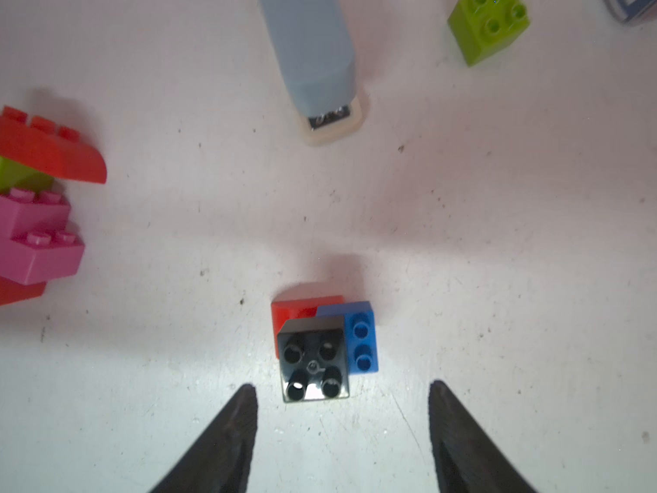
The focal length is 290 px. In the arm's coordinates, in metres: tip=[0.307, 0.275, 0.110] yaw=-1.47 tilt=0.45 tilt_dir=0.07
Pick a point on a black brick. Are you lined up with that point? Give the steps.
Black brick: pixel (313, 362)
Going straight down, the gripper lands at: (347, 344)
Error right in the image ~ -0.016 m
Error up in the image ~ -0.007 m
Image right, in the arm's axes = (cos(yaw), sin(yaw)) = (cos(-1.47), sin(-1.47)) = (0.101, -0.995)
Image up, in the arm's axes = (-sin(yaw), cos(yaw)) = (0.995, 0.101)
Move = error right * image right + error up * image up = -0.016 * (0.101, -0.995) + (-0.007) * (0.995, 0.101) = (-0.009, 0.015) m
Target = tip + move = (0.307, 0.275) + (-0.009, 0.015) = (0.298, 0.290) m
Distance to move = sqrt((-0.009)**2 + 0.015**2) = 0.017 m
Lined up (within 0.02 m)? 0.017 < 0.02, so yes
